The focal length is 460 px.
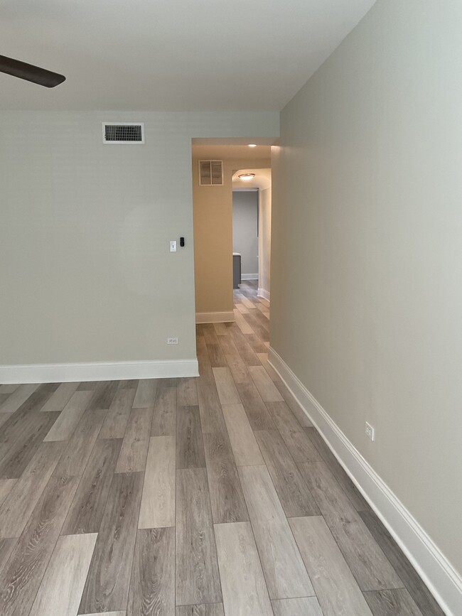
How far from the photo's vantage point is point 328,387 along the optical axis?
300 cm

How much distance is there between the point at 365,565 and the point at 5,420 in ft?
8.97

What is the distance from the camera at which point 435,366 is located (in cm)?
171

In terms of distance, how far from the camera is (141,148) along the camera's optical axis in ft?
13.5

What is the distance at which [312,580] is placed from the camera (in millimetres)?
1802

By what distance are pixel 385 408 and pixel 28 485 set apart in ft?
6.41

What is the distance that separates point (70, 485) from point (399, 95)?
254cm

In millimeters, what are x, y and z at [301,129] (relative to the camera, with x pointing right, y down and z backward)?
(538, -1357, -3461)

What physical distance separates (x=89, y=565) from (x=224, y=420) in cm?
160

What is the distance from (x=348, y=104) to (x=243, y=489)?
7.15 ft

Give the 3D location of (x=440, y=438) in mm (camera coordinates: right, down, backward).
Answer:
(783, 490, -1703)

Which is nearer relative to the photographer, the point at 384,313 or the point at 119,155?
the point at 384,313

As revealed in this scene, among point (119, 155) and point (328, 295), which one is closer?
point (328, 295)

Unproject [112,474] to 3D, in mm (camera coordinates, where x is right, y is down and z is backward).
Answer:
(-682, 962, -2621)

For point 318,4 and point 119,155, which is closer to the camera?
point 318,4

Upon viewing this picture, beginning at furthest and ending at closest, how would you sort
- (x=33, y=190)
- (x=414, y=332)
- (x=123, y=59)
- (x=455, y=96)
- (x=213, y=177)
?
1. (x=213, y=177)
2. (x=33, y=190)
3. (x=123, y=59)
4. (x=414, y=332)
5. (x=455, y=96)

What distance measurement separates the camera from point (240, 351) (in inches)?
213

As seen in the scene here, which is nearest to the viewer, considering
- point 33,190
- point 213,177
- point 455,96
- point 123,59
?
point 455,96

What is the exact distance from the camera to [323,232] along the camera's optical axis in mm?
3018

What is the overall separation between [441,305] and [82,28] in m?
2.23

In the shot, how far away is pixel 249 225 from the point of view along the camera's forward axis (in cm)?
1309

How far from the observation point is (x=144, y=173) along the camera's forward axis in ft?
13.6

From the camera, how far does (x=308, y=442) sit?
301 centimetres
